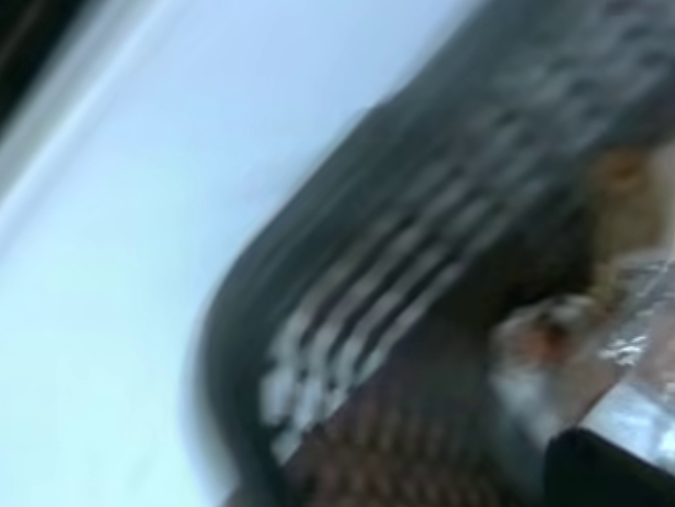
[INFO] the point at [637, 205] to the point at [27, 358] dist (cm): 39
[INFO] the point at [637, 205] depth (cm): 35
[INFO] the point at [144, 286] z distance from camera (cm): 41
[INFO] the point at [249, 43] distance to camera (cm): 34
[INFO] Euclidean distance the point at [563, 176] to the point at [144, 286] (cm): 27
